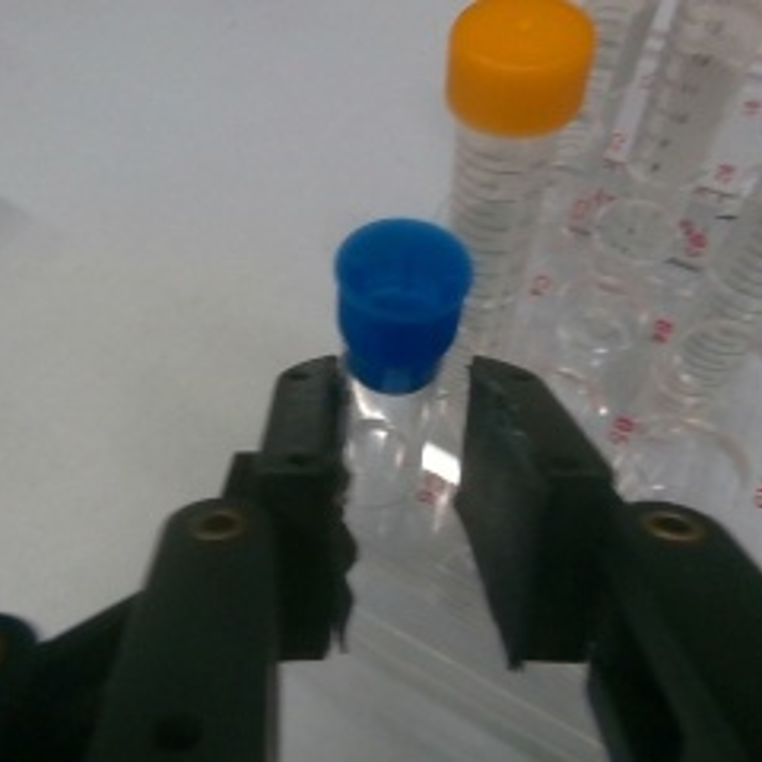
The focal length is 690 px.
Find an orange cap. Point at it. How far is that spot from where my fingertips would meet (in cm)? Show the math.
Where the fingertips would meet: pixel (390, 420), depth ≈ 11.2 cm
Orange cap: pixel (522, 39), depth ≈ 9.6 cm
Forward = object depth - fingertip depth = 9.6 - 11.2 = -1.6 cm
Right of the fingertips ≈ 1.7 cm
Down from the fingertips ≈ -5.4 cm
Total distance = sqrt(forward^2 + right^2 + down^2) = sqrt((-1.6)^2 + 1.7^2 + (-5.4)^2) = 5.9 cm
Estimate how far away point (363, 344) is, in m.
0.074
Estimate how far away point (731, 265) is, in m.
0.135
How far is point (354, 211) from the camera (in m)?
0.249
